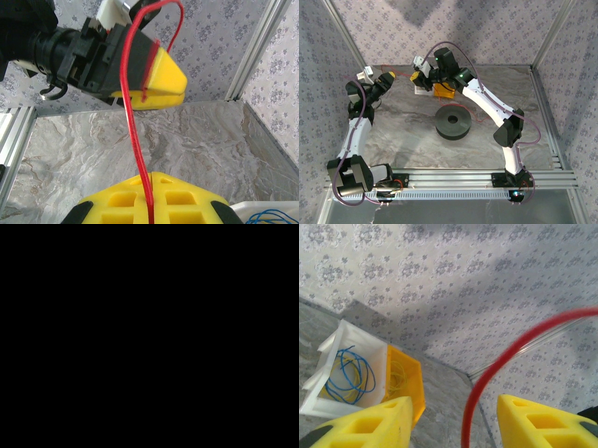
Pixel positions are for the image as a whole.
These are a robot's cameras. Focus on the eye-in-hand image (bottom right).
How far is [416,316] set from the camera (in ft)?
1.922

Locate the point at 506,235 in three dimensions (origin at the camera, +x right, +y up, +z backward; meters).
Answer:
(0.139, 0.253, -0.456)

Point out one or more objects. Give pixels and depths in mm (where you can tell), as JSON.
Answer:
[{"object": "white bin", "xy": [355, 364], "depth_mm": 433}, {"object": "cable", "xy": [486, 377]}]

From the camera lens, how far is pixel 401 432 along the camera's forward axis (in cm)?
7.7

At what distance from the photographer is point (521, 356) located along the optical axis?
3.156 ft

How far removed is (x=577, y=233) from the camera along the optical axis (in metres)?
0.514

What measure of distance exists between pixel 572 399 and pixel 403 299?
79.7 cm

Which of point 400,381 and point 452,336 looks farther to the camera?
point 452,336

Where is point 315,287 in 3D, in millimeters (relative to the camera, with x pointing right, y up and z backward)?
(-314, 113, -421)

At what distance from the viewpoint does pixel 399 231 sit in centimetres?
38.1

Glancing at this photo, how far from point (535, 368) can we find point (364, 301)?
2.660 feet

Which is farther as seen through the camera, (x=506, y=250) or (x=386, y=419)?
(x=506, y=250)

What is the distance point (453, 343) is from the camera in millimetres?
767

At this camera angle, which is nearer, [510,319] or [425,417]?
[425,417]

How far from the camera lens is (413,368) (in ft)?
1.728

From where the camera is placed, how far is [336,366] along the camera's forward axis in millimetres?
396

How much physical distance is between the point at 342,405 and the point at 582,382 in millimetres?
887

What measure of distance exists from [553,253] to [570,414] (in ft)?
2.006
